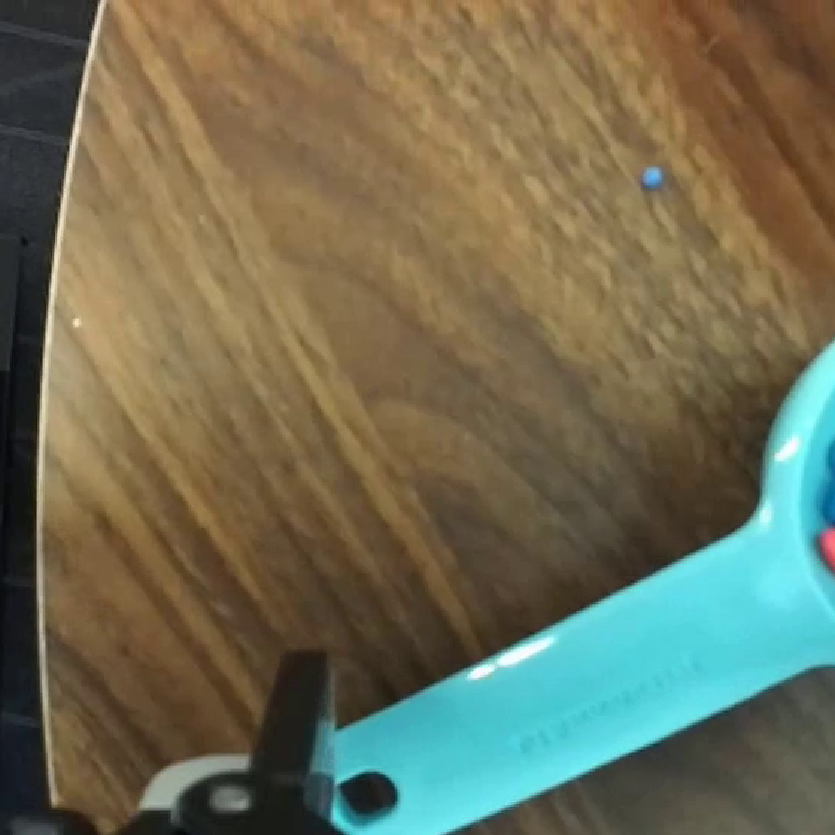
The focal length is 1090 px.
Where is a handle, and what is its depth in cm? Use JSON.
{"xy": [710, 631], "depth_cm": 16.9}
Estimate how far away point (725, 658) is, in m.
0.169
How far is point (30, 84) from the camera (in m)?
1.123
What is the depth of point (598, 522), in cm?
18.5
